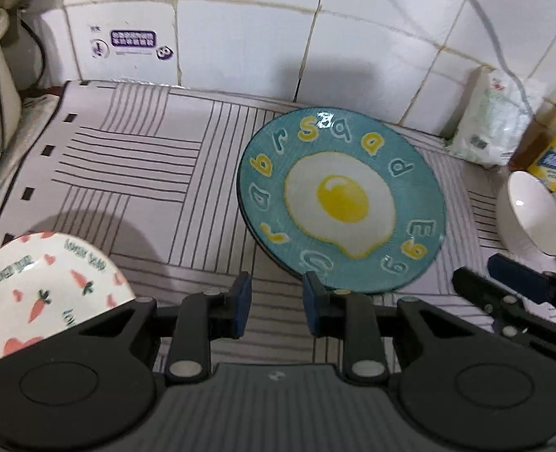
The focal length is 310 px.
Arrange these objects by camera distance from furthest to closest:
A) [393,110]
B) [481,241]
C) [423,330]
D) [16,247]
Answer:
[393,110] > [481,241] > [16,247] > [423,330]

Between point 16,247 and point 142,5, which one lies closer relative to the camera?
point 16,247

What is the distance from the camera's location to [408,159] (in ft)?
0.979

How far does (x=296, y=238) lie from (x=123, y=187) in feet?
0.568

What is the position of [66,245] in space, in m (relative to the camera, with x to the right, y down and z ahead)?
(-0.174, 0.018, 0.212)

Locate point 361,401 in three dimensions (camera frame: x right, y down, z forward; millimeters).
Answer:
(16, 34, 52)

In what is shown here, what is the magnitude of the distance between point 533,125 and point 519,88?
0.111 meters

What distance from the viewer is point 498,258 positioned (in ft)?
0.572

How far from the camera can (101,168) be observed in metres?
0.281

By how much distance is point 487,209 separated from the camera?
1.101ft

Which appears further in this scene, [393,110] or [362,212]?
[393,110]

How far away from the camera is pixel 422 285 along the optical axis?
0.271 m

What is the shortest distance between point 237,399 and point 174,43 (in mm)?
364

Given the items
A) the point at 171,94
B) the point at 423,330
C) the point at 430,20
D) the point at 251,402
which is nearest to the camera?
the point at 251,402

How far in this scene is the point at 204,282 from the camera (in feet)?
0.805

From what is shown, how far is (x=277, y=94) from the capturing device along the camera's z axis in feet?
1.191

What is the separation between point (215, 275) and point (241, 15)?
0.862ft

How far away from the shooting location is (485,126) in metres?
0.305

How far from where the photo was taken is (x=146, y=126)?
1.033 ft

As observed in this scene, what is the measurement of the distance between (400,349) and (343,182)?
223mm

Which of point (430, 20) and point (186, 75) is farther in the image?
point (186, 75)

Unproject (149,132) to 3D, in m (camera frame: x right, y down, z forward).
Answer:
(-0.143, -0.103, 0.312)

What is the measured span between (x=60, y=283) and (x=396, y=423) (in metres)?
0.268
